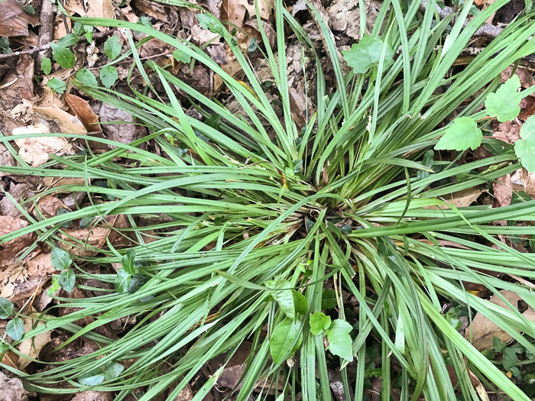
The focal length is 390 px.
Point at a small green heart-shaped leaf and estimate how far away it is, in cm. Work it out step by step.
Position in the image: (505, 101)
Edge pixels: (496, 117), (517, 75)
Size in the image = sqrt((517 - 496)^2 + (117 - 75)^2) = 47 px
Physical size: about 3.0 cm
Distance from the camera = focal length * physical size / size in the image = 390 * 3.0 / 47 = 24.9 cm
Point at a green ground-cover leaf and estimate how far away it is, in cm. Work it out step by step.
Position in the image: (368, 54)
Edge pixels: (345, 58), (393, 50)
Size in the image = sqrt((393 - 345)^2 + (58 - 50)^2) = 49 px
Physical size: about 3.8 cm
Distance from the camera = focal length * physical size / size in the image = 390 * 3.8 / 49 = 30.2 cm
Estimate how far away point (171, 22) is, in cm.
41.8
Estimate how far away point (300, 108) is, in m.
0.40
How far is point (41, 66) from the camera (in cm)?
38.8
